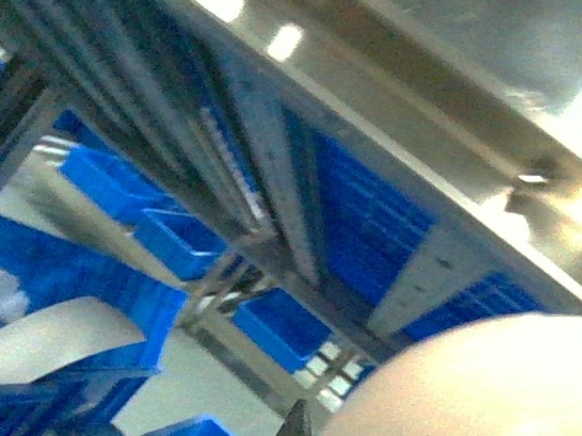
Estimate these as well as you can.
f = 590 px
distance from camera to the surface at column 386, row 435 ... 6.5 cm.
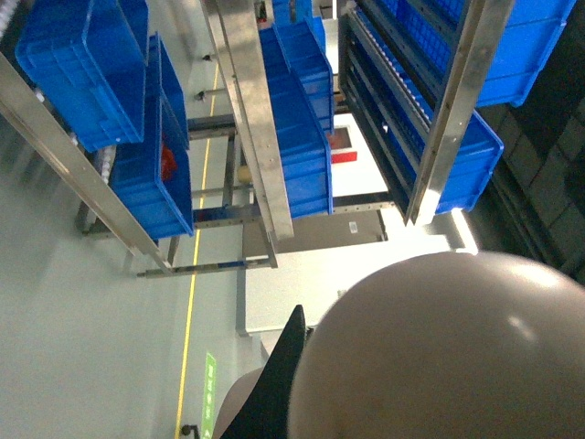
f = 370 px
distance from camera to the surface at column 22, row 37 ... 77.9 cm.
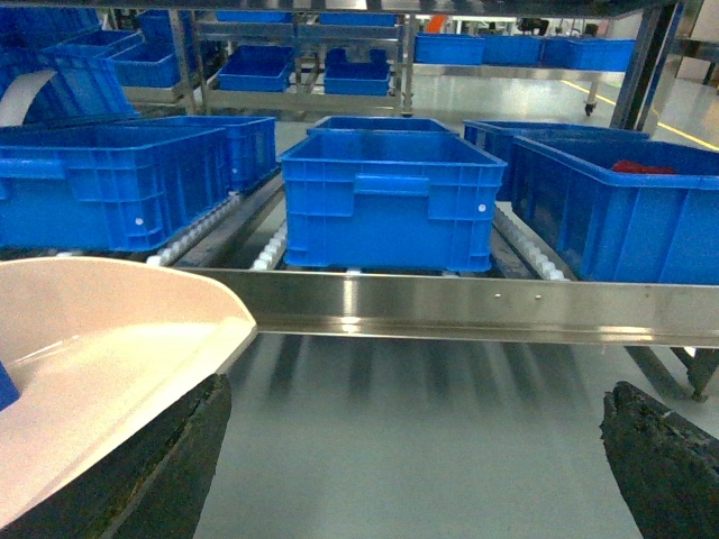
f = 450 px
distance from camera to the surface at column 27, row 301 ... 27.8 cm.
